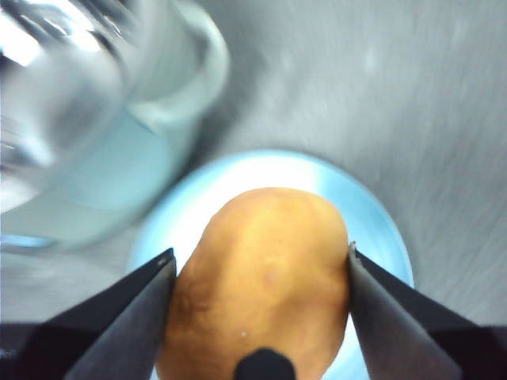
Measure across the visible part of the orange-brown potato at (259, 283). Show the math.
Actual span ≈ 5.6 cm
Edge pixels: (176, 283), (347, 283)
Apparent span = 347 - 176 = 171 px
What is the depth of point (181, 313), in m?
0.106
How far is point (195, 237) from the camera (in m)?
0.278
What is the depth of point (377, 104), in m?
0.306
